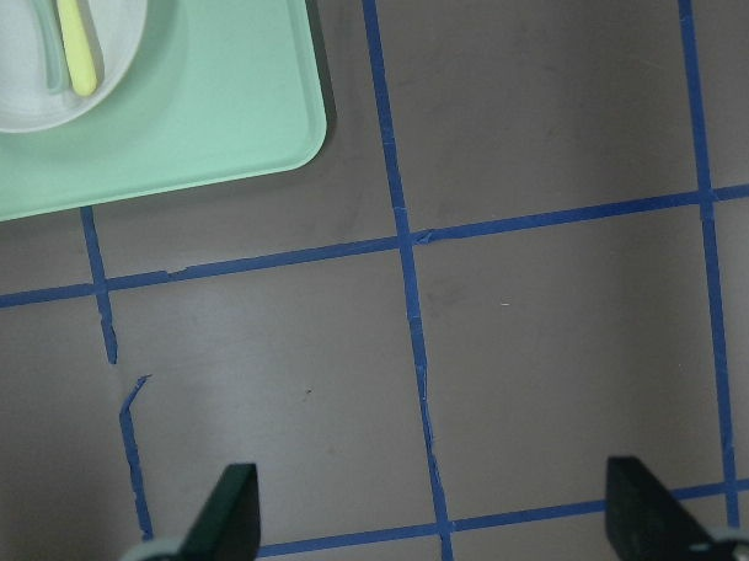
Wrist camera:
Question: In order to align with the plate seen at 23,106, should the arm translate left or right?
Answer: left

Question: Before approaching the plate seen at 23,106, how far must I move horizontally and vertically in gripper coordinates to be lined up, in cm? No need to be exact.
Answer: left by 30 centimetres / up by 15 centimetres

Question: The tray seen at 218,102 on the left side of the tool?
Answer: yep

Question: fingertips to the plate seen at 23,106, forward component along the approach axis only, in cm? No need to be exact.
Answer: approximately 30 centimetres

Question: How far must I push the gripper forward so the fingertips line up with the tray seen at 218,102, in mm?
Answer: approximately 297 millimetres

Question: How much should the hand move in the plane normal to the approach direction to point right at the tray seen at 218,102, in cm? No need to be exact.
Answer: left by 14 centimetres / up by 16 centimetres

